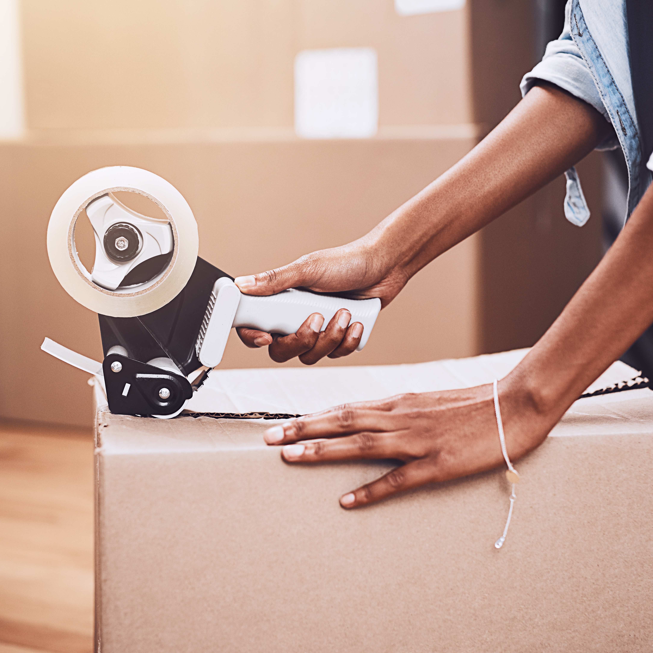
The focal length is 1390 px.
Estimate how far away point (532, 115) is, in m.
1.074
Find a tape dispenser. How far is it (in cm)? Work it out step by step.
Pixel: (161, 295)
Opposite edges: (49, 223), (362, 348)
Apparent size = sqrt((362 - 49)^2 + (348 - 223)^2) = 337 px
Real size: about 23.5 cm
Distance = focal length * real size / apparent size = 1390 * 23.5 / 337 = 96.9 cm
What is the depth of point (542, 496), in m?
0.919
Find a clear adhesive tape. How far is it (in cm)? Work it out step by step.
Pixel: (82, 277)
Opposite edges: (50, 216), (194, 268)
Apparent size = sqrt((194 - 50)^2 + (268 - 216)^2) = 153 px
Real size: about 10.3 cm
Distance = focal length * real size / apparent size = 1390 * 10.3 / 153 = 93.6 cm
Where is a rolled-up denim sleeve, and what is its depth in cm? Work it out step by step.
Pixel: (569, 77)
Opposite edges: (546, 46), (617, 146)
Apparent size = sqrt((617 - 546)^2 + (146 - 46)^2) = 123 px
Real size: about 9.3 cm
Distance = focal length * real size / apparent size = 1390 * 9.3 / 123 = 105.1 cm
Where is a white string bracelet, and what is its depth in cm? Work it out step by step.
Pixel: (510, 469)
Opposite edges: (495, 379), (502, 546)
Apparent size = sqrt((502 - 495)^2 + (546 - 379)^2) = 167 px
Real size: about 10.8 cm
Distance = focal length * real size / apparent size = 1390 * 10.8 / 167 = 89.9 cm
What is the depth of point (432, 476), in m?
0.891
